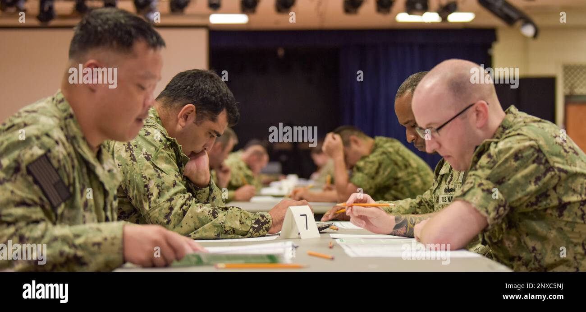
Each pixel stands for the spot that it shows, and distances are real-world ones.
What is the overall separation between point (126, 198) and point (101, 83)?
69 centimetres

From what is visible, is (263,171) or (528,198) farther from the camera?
(263,171)

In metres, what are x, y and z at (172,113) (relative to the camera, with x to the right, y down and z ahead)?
(-0.48, -0.17, 2.11)

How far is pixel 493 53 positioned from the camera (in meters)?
8.55

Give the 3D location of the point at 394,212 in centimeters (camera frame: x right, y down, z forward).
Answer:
(45, 25, 233)

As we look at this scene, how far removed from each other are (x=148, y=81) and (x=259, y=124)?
26.6 feet

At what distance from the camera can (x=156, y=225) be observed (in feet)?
3.84

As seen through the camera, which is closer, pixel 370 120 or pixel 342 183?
pixel 342 183

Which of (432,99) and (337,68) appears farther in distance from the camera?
(337,68)

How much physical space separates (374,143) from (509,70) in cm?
473

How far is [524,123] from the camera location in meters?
1.49

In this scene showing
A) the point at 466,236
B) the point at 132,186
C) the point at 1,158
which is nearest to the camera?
the point at 1,158

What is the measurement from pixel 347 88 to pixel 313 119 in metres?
0.91

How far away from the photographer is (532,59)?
831 cm

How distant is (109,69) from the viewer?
1.26m

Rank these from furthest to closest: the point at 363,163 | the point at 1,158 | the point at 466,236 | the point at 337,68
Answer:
the point at 337,68 → the point at 363,163 → the point at 466,236 → the point at 1,158

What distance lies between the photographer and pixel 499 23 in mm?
8273

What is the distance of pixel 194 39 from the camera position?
775 cm

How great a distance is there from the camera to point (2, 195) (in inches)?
42.0

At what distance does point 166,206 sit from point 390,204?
2.93 ft

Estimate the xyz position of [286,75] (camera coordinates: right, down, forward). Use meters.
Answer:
(-0.12, -1.45, 9.44)

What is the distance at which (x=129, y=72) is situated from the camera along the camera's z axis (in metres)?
1.29

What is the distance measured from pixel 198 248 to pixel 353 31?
7791 mm
